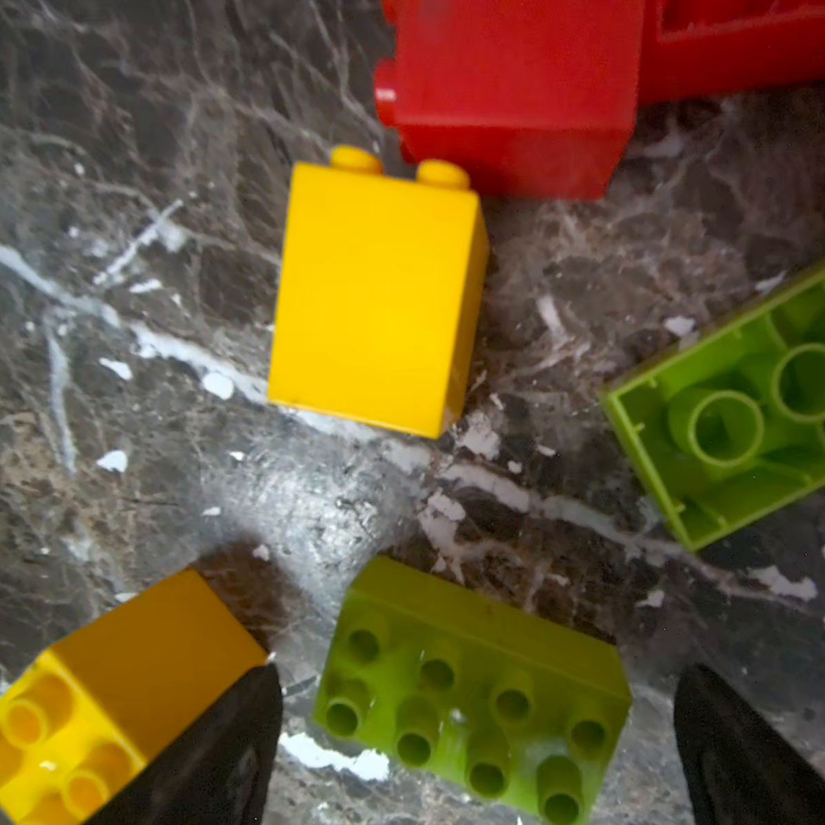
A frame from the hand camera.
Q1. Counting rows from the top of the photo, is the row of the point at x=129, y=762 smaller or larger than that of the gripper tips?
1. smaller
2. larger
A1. 2

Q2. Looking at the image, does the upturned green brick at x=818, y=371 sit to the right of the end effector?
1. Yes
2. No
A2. 1

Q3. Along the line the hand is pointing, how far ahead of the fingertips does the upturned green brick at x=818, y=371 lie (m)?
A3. 0.019m.

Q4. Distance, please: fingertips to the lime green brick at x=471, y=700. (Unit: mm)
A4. 3mm.

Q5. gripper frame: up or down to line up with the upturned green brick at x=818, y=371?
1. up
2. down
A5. 1

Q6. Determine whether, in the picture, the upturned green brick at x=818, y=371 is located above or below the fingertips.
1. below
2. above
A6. 2

